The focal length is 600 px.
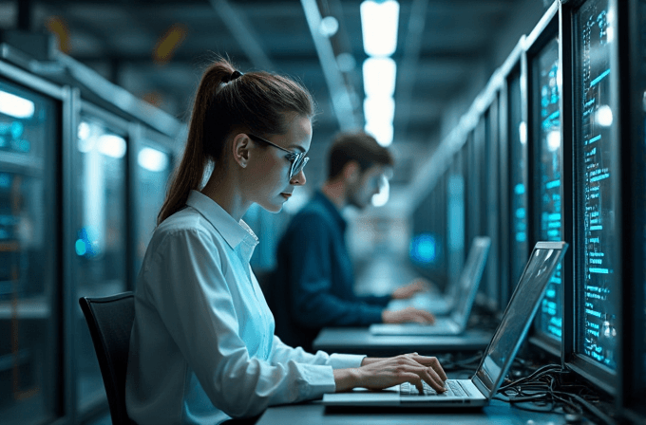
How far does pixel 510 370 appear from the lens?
65.8 inches

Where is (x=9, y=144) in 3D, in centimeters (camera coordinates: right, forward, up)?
(-151, 288, 33)

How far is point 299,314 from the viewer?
2391 mm

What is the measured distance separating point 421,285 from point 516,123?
36.8 inches

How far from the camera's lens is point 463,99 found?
8266 millimetres

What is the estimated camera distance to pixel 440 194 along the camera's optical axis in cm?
693

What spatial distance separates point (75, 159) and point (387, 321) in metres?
1.91

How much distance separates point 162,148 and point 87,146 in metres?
1.18

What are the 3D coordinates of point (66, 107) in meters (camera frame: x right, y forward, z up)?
(-1.33, 3.10, 0.54)

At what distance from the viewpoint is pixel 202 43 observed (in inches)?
259

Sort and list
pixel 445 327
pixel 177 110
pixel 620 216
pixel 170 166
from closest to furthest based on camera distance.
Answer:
pixel 620 216, pixel 445 327, pixel 170 166, pixel 177 110

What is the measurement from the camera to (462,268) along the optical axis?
4508mm

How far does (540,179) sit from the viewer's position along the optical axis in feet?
6.68

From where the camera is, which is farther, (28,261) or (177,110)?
(177,110)

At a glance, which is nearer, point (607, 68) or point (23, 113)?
point (607, 68)

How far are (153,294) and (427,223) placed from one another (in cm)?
819

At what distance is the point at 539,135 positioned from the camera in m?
2.06

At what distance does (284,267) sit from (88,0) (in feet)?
12.5

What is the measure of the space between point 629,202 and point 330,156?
1.90 metres

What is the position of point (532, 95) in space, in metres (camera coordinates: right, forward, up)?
(0.73, 2.10, 0.41)

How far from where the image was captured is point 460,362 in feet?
5.96

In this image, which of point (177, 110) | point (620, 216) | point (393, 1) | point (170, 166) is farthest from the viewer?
point (177, 110)
